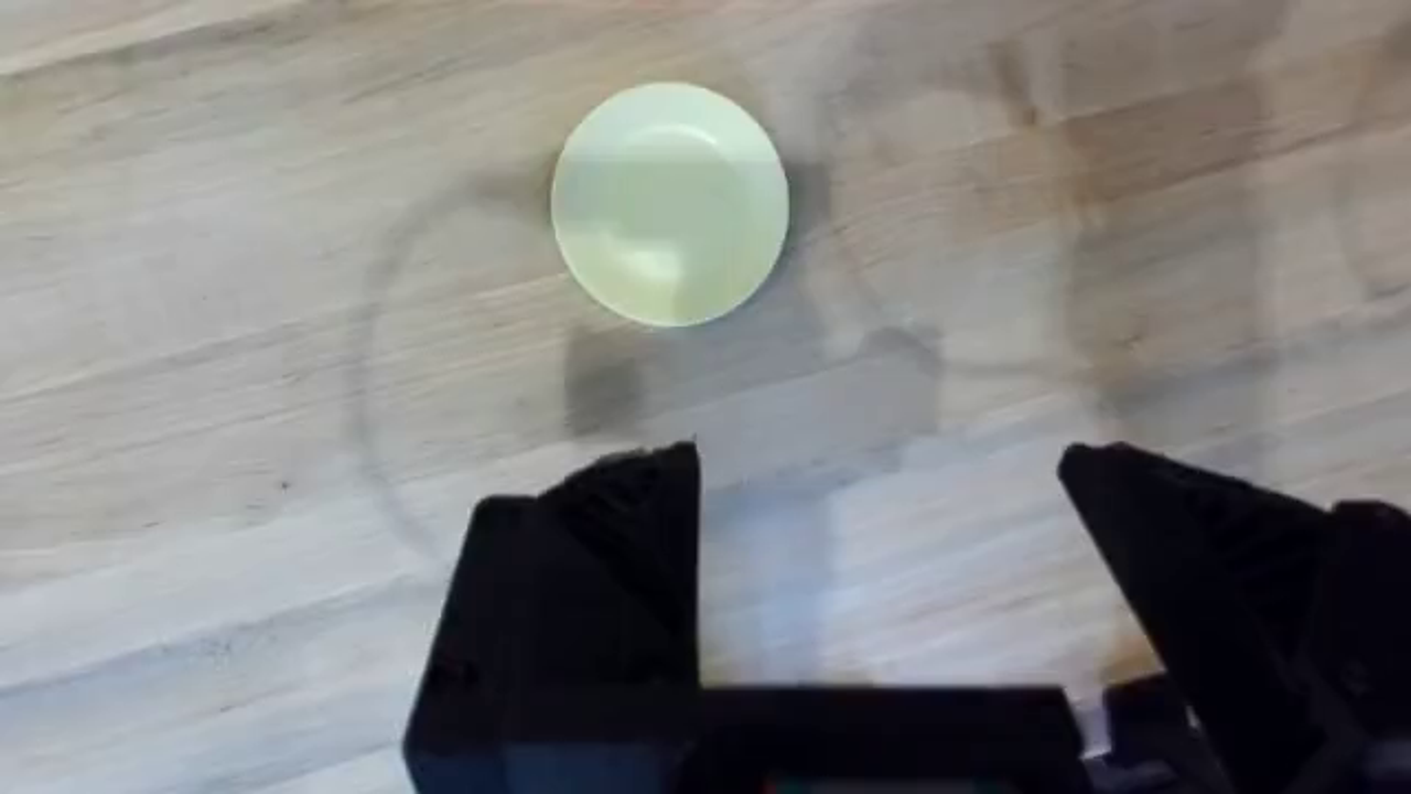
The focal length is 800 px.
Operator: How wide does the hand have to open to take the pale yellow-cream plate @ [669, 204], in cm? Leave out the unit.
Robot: 11.6
